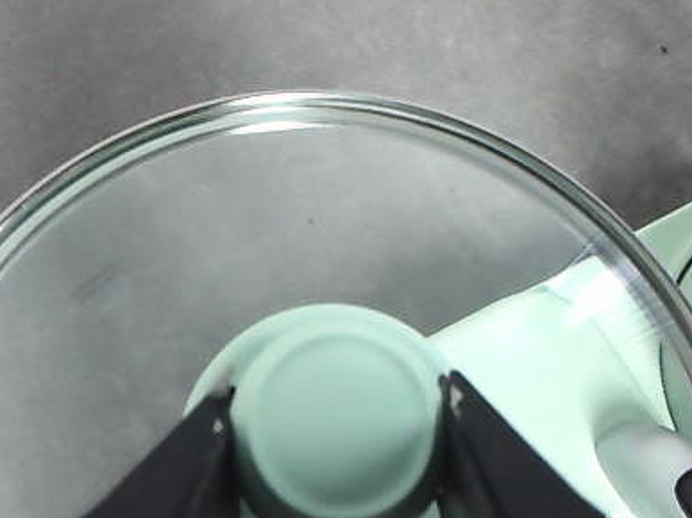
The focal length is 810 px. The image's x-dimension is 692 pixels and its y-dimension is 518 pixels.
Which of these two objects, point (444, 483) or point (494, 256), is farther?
point (494, 256)

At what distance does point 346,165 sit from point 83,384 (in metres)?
0.16

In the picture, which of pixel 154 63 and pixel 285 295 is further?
pixel 154 63

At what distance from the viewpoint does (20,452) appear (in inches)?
14.31

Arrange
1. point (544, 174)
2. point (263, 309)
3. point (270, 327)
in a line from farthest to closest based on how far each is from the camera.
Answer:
point (263, 309) > point (544, 174) > point (270, 327)

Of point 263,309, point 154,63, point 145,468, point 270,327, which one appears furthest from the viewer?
point 154,63

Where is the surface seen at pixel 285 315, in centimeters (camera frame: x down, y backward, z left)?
(0.8, -11.8, 0.9)

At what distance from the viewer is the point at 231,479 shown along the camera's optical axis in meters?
0.11

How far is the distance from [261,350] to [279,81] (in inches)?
13.01

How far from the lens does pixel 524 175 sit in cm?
16.9

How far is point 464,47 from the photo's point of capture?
442mm

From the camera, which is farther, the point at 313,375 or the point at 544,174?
the point at 544,174

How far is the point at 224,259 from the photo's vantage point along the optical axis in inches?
15.52

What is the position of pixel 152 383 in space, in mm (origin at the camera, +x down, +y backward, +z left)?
(58, -381, 90)

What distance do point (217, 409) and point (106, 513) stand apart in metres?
0.03

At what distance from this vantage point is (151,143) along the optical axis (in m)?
0.16

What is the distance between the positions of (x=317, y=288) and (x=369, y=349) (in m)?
0.28

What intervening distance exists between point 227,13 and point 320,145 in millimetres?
97

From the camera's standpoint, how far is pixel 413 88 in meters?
0.43

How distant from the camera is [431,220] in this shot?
15.40 inches

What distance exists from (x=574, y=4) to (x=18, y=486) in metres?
0.38

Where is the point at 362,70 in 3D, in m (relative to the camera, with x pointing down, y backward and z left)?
(-0.102, -0.433, -0.009)

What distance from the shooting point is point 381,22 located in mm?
442
